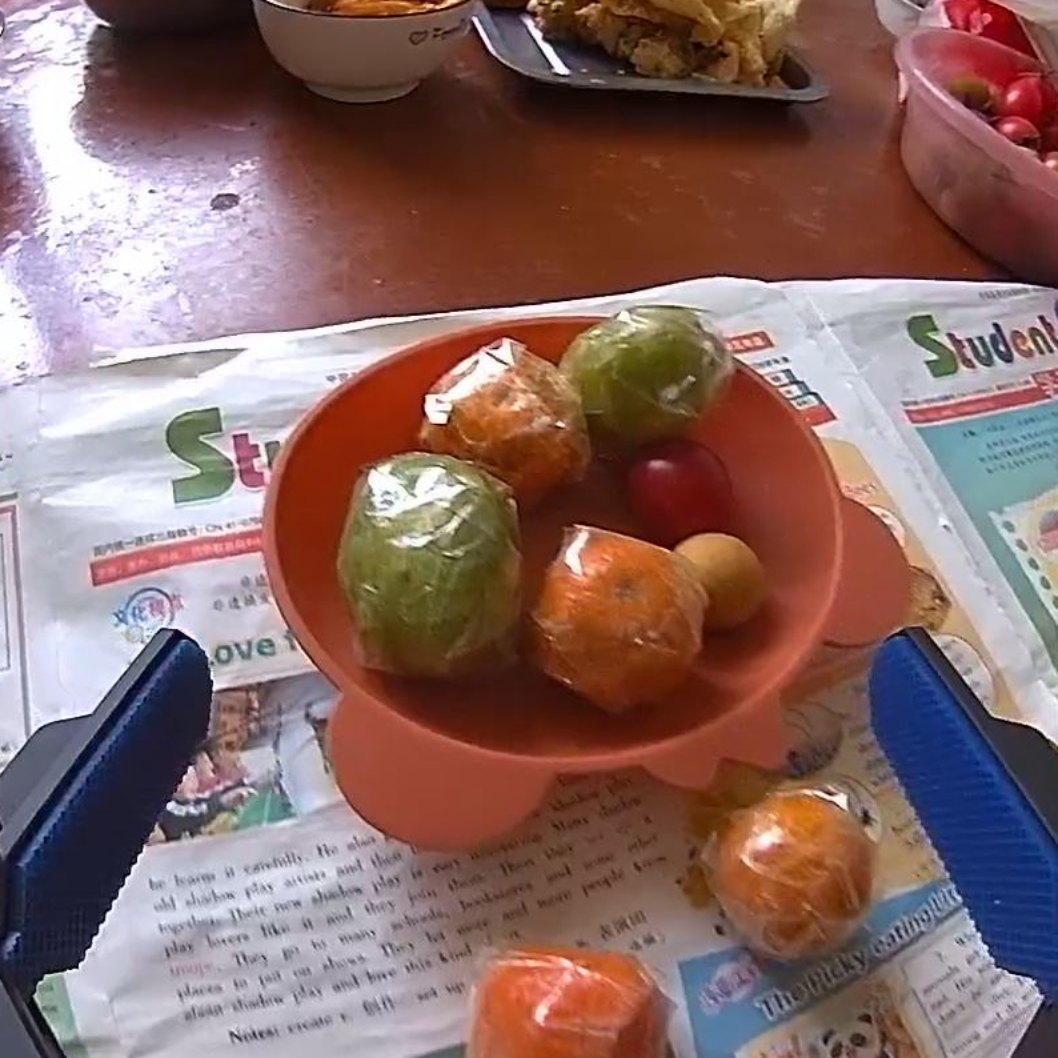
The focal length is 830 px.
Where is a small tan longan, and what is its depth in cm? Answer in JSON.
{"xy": [720, 581], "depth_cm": 20.3}
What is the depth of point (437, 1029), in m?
0.14
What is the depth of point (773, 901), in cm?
14.3
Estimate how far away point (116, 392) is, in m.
0.23
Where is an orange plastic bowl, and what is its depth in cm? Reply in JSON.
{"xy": [804, 528], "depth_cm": 22.5}
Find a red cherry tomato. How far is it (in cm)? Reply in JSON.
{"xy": [677, 492], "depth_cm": 22.0}
